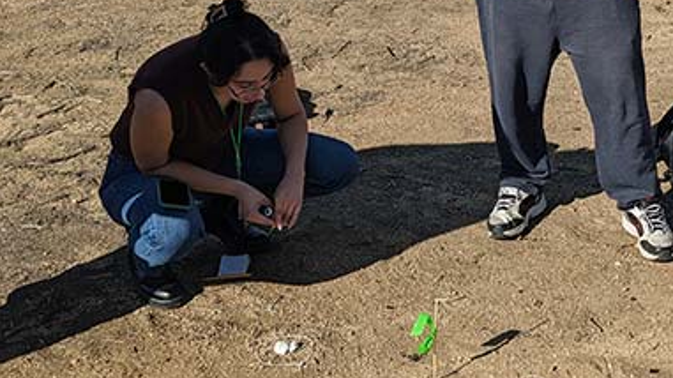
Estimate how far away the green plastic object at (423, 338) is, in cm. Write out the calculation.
Opposite edges: (428, 313), (417, 358)
Physical size ~ 13.8 cm
Size in pixels = sqrt((428 - 417)**2 + (358 - 313)**2) = 46 px
Focal length ~ 1240 px
Distance from the camera = focal length * physical size / size in pixels = 1240 * 13.8 / 46 = 372.0 cm
